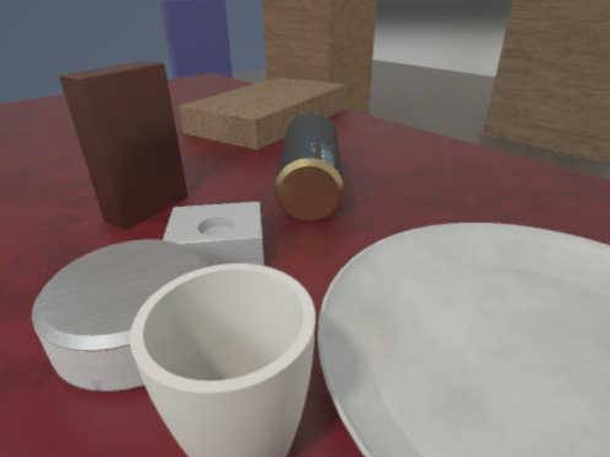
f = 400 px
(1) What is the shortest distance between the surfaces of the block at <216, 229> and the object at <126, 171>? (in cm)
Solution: roughly 4.3 cm
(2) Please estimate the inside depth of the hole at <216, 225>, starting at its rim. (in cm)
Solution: roughly 0.8 cm
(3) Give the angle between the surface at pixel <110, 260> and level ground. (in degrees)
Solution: roughly 0 degrees
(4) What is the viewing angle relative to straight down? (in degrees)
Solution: roughly 59 degrees
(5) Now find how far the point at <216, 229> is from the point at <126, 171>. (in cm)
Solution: roughly 8.7 cm
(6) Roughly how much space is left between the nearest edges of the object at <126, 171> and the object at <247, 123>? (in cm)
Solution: roughly 12.9 cm
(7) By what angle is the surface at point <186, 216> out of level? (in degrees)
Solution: roughly 0 degrees
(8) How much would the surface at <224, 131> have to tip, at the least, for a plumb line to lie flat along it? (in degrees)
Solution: roughly 0 degrees
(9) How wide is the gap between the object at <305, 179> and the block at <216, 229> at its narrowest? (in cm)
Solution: roughly 1.7 cm
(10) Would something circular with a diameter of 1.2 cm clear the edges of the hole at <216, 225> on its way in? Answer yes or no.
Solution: yes
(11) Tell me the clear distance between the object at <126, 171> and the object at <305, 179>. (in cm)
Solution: roughly 8.3 cm
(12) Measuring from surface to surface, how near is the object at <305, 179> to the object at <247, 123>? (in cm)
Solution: roughly 5.4 cm
